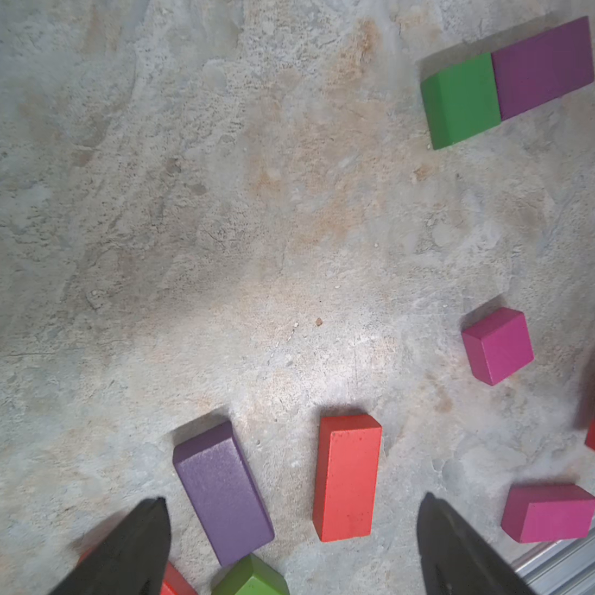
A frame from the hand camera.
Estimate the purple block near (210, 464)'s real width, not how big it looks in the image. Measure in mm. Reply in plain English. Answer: The purple block near (210, 464) has a width of 29 millimeters.
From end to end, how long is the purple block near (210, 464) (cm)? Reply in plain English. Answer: The longest side of the purple block near (210, 464) is approximately 6.1 centimeters.
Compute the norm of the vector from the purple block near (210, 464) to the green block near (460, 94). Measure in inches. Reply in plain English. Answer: As the crow flies, the purple block near (210, 464) to the green block near (460, 94) is 7.5 inches.
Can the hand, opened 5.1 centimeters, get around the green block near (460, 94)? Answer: yes
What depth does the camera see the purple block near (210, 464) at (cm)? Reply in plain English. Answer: The camera is separated from the purple block near (210, 464) by 16.4 centimeters.
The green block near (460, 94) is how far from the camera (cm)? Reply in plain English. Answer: Measured from the camera, the green block near (460, 94) is 16.3 centimeters away.
